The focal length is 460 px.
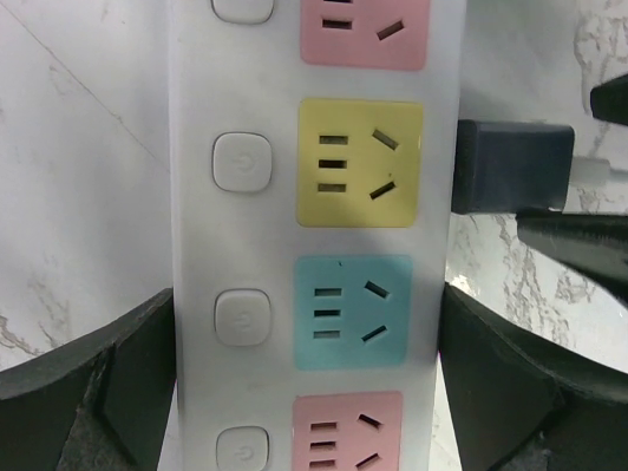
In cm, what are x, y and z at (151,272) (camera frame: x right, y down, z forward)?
(-5.3, 1.2, 15.0)

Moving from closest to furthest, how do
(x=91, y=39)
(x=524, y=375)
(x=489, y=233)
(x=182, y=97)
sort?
1. (x=524, y=375)
2. (x=182, y=97)
3. (x=91, y=39)
4. (x=489, y=233)

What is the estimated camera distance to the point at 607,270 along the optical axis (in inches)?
4.79

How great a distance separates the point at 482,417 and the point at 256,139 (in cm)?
8.6

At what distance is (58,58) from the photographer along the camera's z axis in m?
0.135

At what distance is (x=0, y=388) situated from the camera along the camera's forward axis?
73 millimetres

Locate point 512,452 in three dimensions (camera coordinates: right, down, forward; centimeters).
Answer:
(4.0, 4.3, 9.0)

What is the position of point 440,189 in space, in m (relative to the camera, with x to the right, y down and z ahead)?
(0.035, -0.013, 0.128)

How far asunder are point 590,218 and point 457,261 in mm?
58

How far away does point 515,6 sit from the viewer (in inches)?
6.20

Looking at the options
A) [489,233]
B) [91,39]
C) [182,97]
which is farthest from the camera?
[489,233]

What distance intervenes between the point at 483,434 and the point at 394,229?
0.182 ft

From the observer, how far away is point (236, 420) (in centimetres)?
13.0

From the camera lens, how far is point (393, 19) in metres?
0.117

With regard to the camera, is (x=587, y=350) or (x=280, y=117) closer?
(x=280, y=117)

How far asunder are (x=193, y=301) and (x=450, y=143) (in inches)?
3.21

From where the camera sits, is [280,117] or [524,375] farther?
[280,117]

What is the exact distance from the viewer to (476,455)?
111 mm

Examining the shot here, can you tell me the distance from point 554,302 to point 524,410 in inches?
4.35

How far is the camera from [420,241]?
0.130 metres

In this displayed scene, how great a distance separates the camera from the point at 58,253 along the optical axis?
144 mm

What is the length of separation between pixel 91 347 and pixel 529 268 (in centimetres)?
15.2
